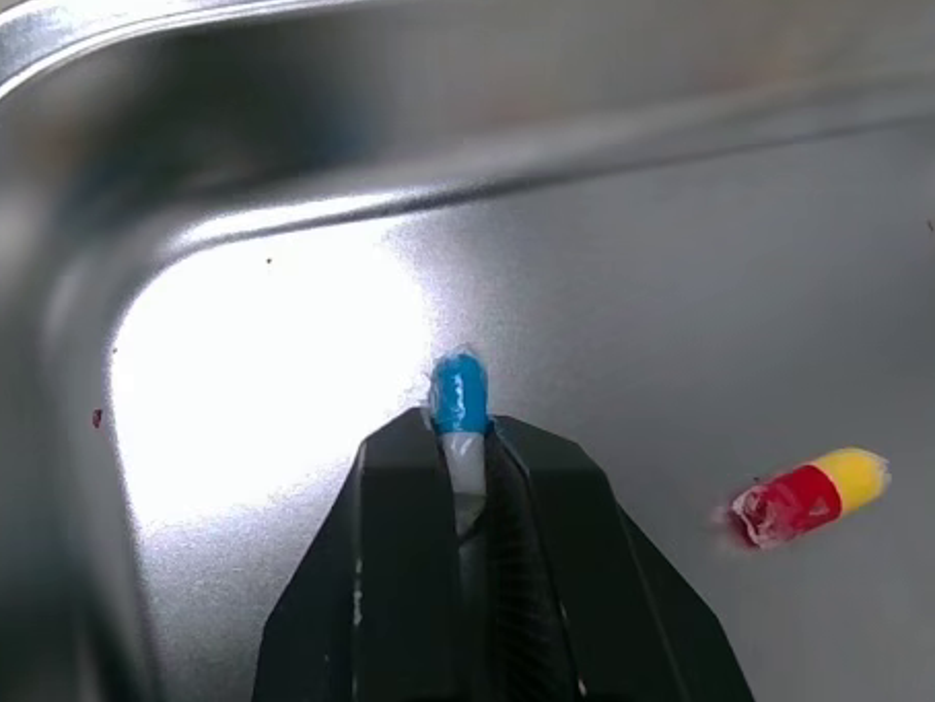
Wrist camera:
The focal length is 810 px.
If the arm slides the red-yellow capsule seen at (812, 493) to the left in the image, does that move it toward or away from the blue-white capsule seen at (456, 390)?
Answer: toward
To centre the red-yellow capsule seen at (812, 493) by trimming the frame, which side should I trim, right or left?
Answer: left
